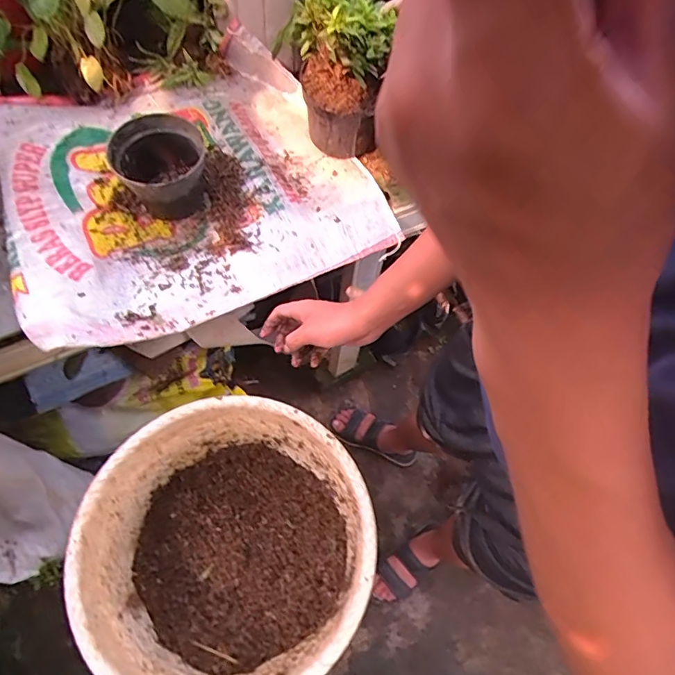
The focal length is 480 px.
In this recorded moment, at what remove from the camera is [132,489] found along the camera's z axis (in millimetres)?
739

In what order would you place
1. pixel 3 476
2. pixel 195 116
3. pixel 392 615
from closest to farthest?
pixel 195 116, pixel 3 476, pixel 392 615

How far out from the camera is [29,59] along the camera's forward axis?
85.5 cm

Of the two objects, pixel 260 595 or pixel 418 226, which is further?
pixel 418 226

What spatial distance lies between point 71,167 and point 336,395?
100.3cm

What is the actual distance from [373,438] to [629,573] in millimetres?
1250

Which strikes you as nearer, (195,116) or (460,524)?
(460,524)

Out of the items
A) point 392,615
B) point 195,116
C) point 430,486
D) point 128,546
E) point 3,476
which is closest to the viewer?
point 128,546

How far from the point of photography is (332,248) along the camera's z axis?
82.3 cm

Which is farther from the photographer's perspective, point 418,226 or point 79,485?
point 79,485

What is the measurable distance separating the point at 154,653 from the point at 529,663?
3.455 ft

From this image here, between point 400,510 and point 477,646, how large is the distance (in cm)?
39.2

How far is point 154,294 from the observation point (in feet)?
2.40

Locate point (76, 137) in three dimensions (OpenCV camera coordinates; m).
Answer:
(-0.438, -0.337, 0.806)

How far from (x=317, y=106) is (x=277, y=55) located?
0.546 feet

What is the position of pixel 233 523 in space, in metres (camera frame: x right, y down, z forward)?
(-0.173, 0.310, 0.800)

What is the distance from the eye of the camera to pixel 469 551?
2.344 feet

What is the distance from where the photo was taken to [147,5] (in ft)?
2.78

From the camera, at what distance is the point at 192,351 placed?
1.32 m

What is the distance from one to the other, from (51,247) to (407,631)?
4.101 feet

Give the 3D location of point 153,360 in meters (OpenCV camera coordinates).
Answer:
(-0.495, 0.063, 1.293)

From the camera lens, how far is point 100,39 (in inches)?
32.66

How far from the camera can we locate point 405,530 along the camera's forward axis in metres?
1.39
